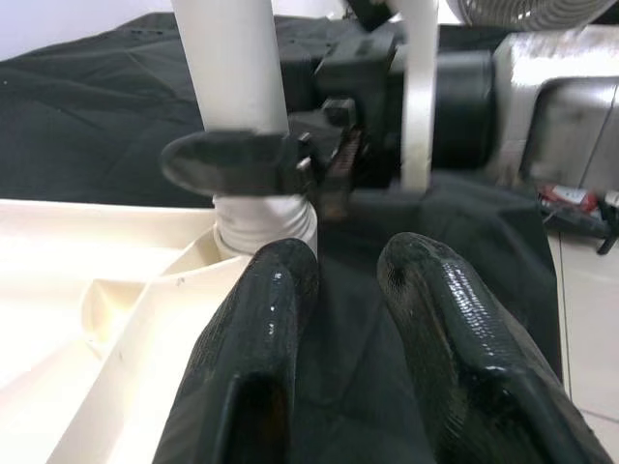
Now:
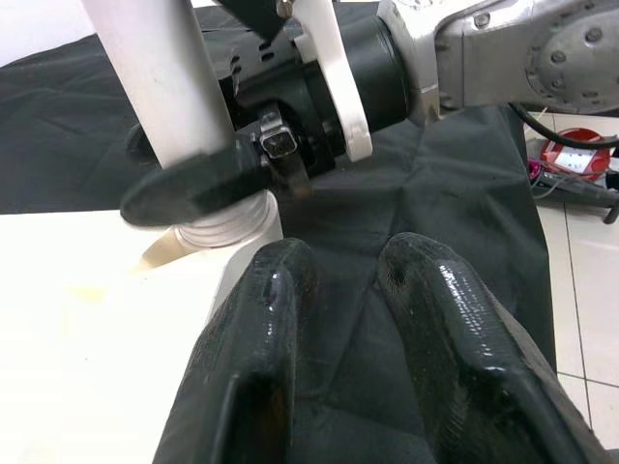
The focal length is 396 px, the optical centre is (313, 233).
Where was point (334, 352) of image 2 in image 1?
[348, 362]
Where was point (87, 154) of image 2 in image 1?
[108, 149]
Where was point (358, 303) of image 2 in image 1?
[373, 316]
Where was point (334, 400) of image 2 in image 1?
[347, 409]
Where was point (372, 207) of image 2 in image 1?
[388, 224]
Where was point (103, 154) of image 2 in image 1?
[124, 150]
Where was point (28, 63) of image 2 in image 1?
[50, 54]
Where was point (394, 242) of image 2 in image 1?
on the gripper
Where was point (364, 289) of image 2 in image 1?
[378, 303]
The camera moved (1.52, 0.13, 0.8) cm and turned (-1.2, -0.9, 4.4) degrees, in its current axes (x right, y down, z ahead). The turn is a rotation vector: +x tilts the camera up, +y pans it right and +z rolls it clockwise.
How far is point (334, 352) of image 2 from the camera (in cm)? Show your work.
Same point in image 1: (348, 362)
Lens distortion: small
Without the rotation = (348, 362) rotated by (1.2, 0.9, -4.4) degrees = (363, 350)
Disparity in x = 363 - 334 = 29 px
Pixels from centre = 363 - 313 = 50 px
Depth = (focal length * move right - pixels from centre * move ahead) / disparity = (396 * 1.52 - 50 * 0.8) / 29 = (601.92 - 40) / 29 = 561.92 / 29 = 19.4 cm
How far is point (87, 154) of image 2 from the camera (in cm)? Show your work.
Same point in image 1: (108, 149)
Lens distortion: small
Without the rotation = (108, 149) rotated by (1.2, 0.9, -4.4) degrees = (109, 157)
Disparity in x = 109 - 87 = 22 px
Pixels from centre = 109 - 313 = -204 px
Depth = (focal length * move right - pixels from centre * move ahead) / disparity = (396 * 1.52 - (-204) * 0.8) / 22 = (601.92 - (-163.2)) / 22 = 765.12 / 22 = 34.8 cm
